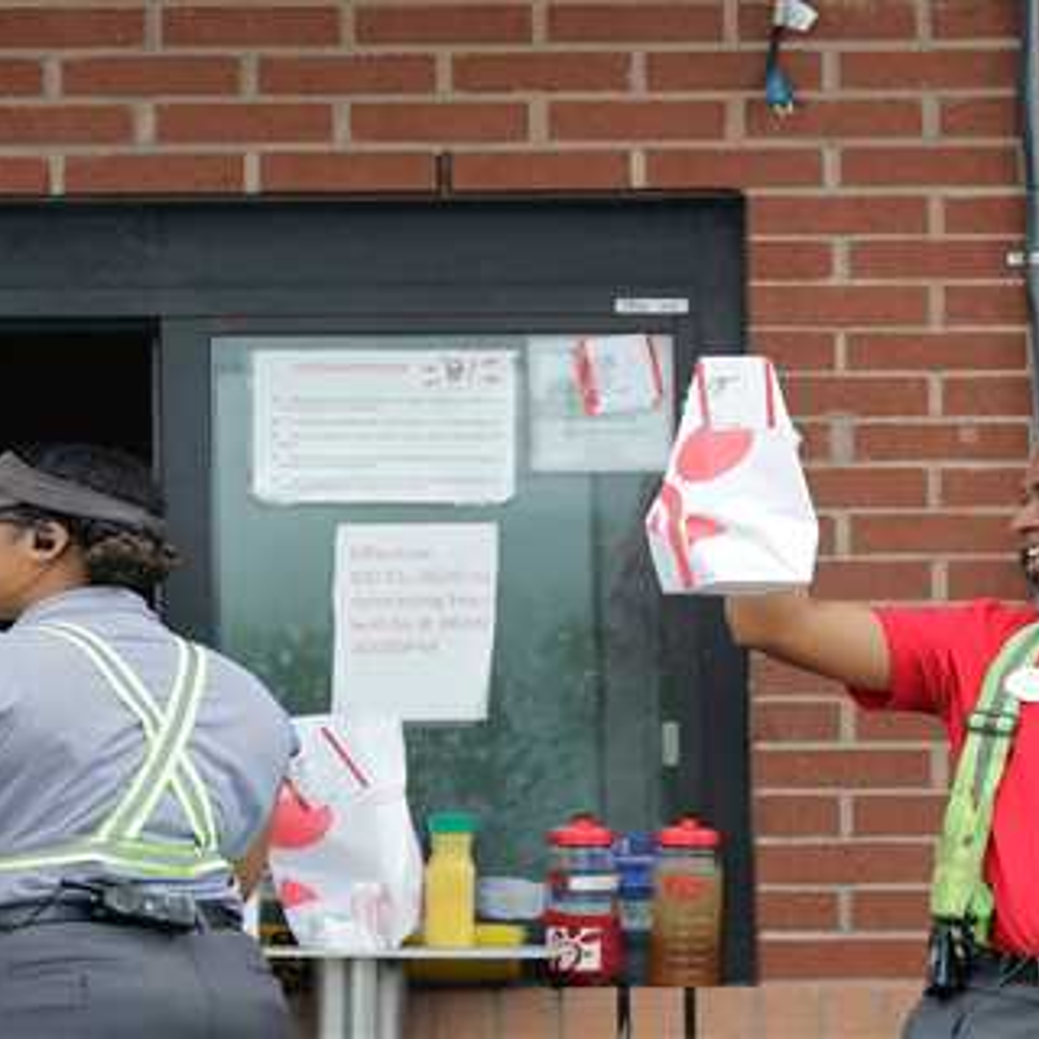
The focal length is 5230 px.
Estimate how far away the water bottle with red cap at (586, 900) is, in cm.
1040.2
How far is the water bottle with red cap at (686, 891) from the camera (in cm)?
1025.6
